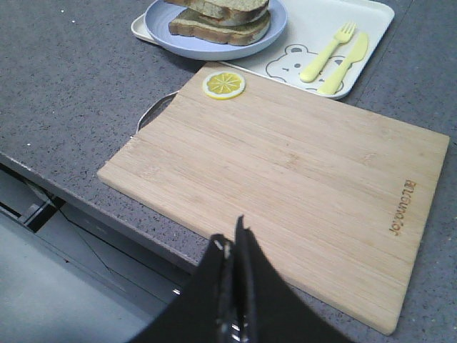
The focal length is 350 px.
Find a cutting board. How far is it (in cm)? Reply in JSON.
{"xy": [286, 172], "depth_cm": 38.3}
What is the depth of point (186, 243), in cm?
35.3
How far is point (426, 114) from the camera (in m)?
0.450
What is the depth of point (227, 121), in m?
0.437
